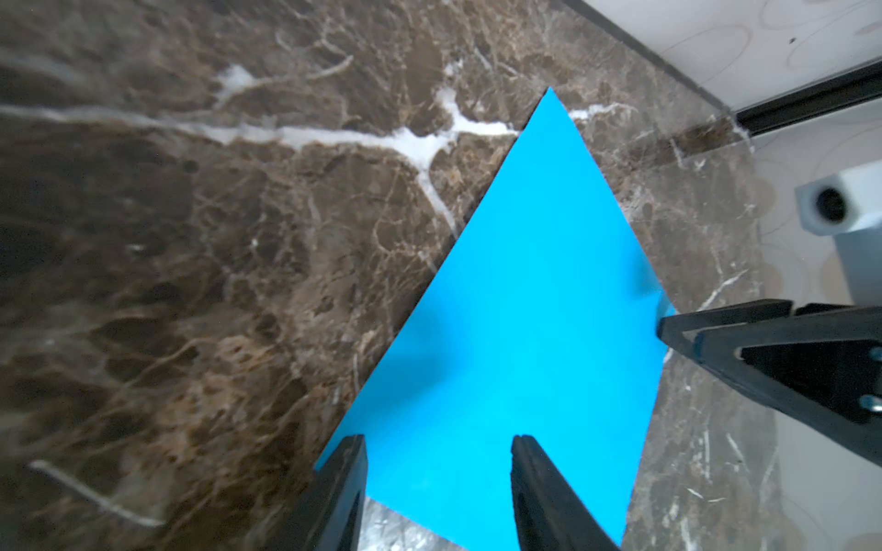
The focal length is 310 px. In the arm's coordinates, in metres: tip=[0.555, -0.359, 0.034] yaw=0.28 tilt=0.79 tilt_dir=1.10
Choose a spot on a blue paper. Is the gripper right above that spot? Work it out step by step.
Blue paper: at (528, 349)
Spot straight below the gripper: (410, 431)
Gap right in the image ≈ 0.062 m
Gap up in the image ≈ 0.022 m
Image right, in the arm's axes = (cos(yaw), sin(yaw)) = (cos(0.28), sin(0.28)) = (0.961, 0.276)
Image up, in the arm's axes = (-sin(yaw), cos(yaw)) = (-0.276, 0.961)
Move = gap right * image right + gap up * image up = 0.062 * (0.961, 0.276) + 0.022 * (-0.276, 0.961) = (0.054, 0.038) m
New position = tip + move = (0.555, -0.359) + (0.054, 0.038) = (0.609, -0.321) m
Distance to move = sqrt(0.054^2 + 0.038^2) = 0.066 m
Lined up (within 0.02 m)? 0.066 >= 0.02, so no
